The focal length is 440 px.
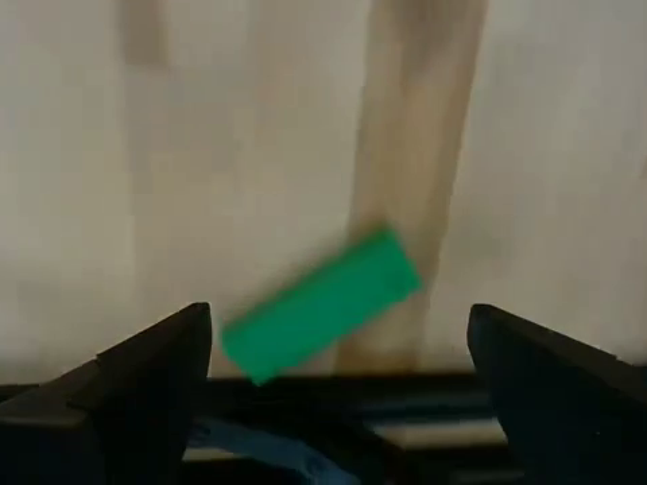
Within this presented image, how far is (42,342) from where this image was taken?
0.637ft

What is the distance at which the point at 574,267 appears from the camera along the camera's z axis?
0.756 ft

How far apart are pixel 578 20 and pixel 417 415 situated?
0.632ft

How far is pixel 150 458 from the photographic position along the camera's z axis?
7.2cm

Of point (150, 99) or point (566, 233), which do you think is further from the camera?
point (566, 233)

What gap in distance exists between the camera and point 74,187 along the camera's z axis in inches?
6.77

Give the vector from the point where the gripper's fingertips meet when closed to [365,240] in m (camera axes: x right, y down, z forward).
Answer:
(0.015, -0.021, 0.092)

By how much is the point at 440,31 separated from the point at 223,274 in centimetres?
13.6

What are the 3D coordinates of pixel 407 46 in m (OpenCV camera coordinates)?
(0.033, -0.078, 0.175)

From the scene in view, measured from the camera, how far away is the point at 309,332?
20.0 cm

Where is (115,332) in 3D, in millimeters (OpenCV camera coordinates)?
(-98, 42, 198)

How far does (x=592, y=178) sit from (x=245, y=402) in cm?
19.8

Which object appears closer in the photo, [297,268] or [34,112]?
[34,112]

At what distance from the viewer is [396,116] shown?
0.185 meters

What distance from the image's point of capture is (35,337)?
192 millimetres

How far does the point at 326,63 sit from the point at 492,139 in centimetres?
8.1

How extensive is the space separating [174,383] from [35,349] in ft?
0.515

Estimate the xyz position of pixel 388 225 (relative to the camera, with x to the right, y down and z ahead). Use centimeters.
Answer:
(3.0, -0.8, 20.3)

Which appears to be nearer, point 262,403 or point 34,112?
point 34,112

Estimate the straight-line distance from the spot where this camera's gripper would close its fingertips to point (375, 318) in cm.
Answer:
11.4

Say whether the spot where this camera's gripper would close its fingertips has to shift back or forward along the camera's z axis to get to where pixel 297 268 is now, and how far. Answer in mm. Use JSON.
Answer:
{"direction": "forward", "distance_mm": 93}

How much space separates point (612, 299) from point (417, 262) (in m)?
0.118

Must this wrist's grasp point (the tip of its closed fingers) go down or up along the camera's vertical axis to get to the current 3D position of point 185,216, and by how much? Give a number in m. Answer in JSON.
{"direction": "up", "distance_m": 0.031}

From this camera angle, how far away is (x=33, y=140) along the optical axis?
0.163m

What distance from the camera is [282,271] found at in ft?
0.663
